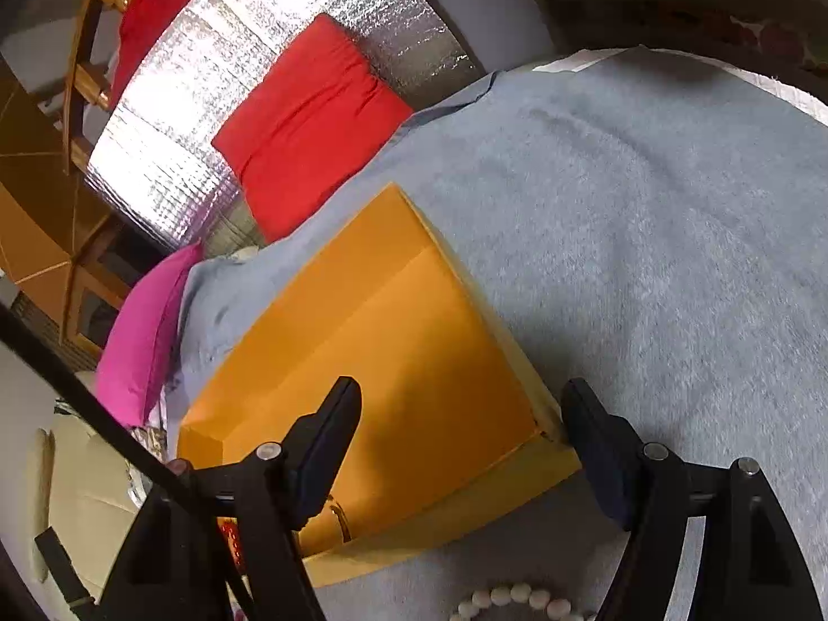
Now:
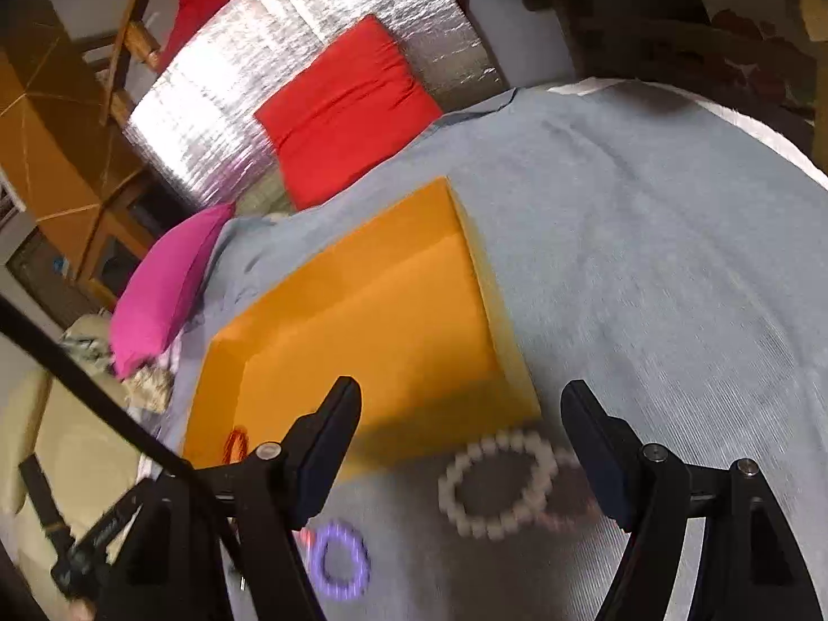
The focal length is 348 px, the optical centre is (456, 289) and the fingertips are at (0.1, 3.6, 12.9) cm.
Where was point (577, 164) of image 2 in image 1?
[582, 160]
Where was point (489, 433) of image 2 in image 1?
[499, 591]
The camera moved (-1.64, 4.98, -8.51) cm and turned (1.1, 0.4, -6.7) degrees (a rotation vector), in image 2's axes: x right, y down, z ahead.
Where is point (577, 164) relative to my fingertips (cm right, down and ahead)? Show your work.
Match in image 1: (582, 160)
Lens distortion: too large to triangulate
Estimated depth ~ 30.0 cm
Right of the camera ~ 11.4 cm
Down from the camera ~ -11.9 cm
Offset = (right, down, depth) - fingertips = (11.4, -11.9, 30.0) - (0.1, 3.6, 12.9) = (11.3, -15.5, 17.1) cm
If I closed now, would that point be between the fingertips? no
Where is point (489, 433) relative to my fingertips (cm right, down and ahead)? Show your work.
Match in image 1: (499, 591)
Lens distortion: too large to triangulate
Estimated depth ~ 18.9 cm
Right of the camera ~ 1.9 cm
Down from the camera ~ 8.3 cm
Offset = (right, down, depth) - fingertips = (1.9, 8.3, 18.9) - (0.1, 3.6, 12.9) = (1.8, 4.7, 6.0) cm
If I closed now, would that point be between the fingertips? no
